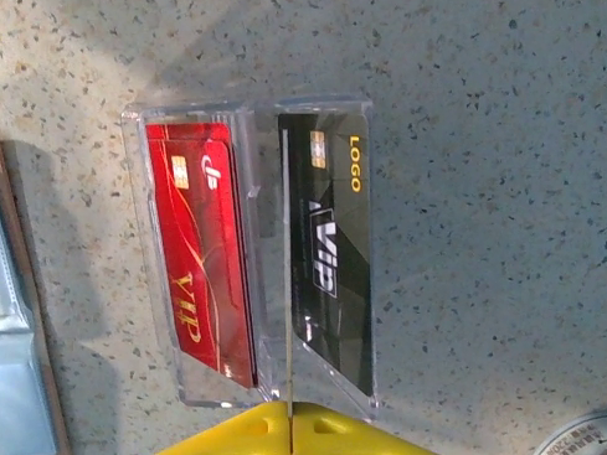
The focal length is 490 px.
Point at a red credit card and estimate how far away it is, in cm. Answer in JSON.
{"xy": [193, 166], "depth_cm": 15.8}
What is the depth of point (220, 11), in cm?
17.6
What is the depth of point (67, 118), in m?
0.186
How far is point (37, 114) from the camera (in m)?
0.185
